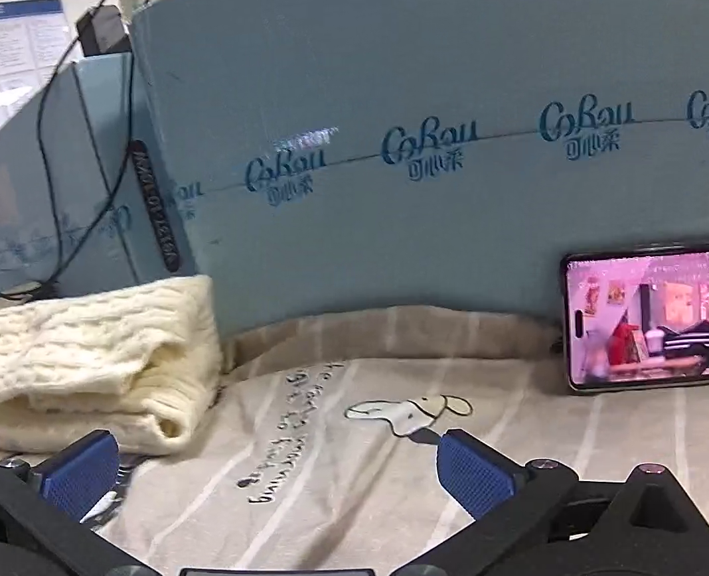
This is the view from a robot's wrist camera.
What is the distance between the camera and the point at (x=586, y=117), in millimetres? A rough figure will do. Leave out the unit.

228

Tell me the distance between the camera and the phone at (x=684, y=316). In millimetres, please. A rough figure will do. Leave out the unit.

228

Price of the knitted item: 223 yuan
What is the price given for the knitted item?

223 yuan

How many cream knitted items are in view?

There is one cream knitted item.

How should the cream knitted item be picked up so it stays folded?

Grip all of its folded layers together and lift it gently.

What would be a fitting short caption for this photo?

Gripper over a striped cloth

